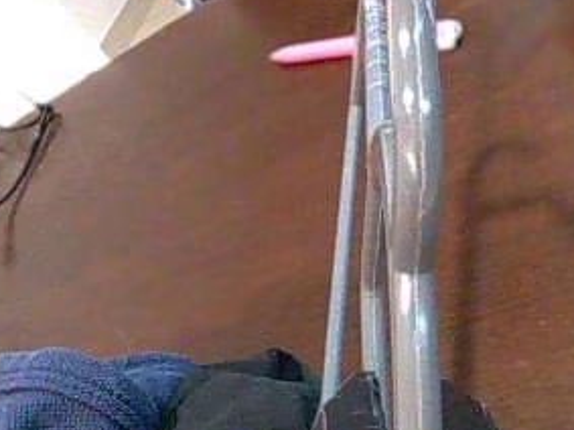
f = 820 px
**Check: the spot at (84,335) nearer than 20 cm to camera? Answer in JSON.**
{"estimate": false}

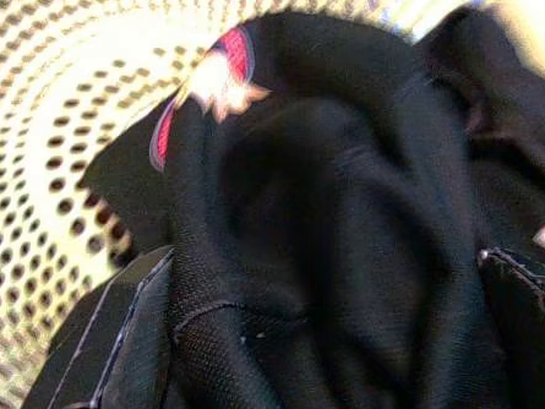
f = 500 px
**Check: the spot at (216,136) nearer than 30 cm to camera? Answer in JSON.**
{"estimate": true}

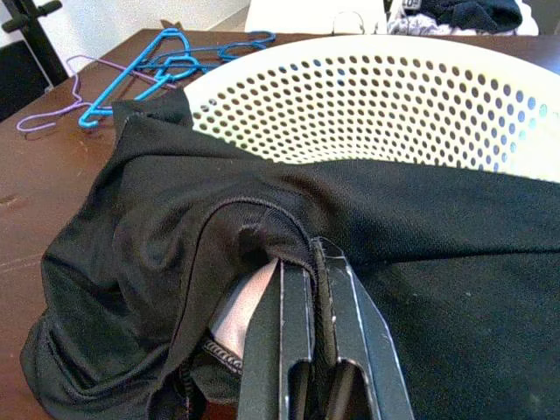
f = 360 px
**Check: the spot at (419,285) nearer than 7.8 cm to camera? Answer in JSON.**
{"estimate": false}

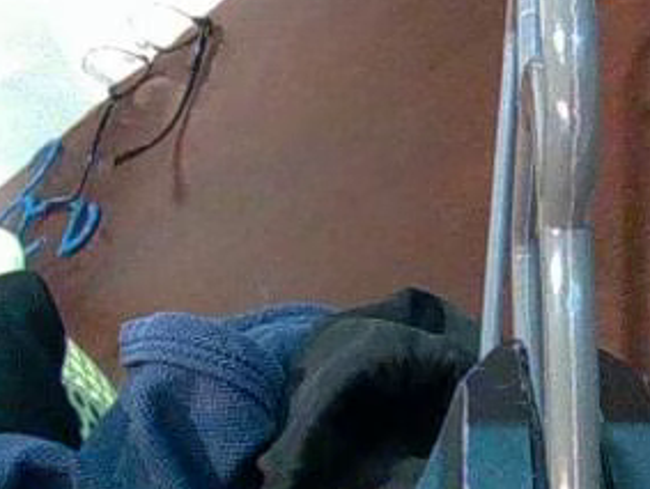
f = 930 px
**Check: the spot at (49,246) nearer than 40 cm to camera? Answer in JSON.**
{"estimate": false}

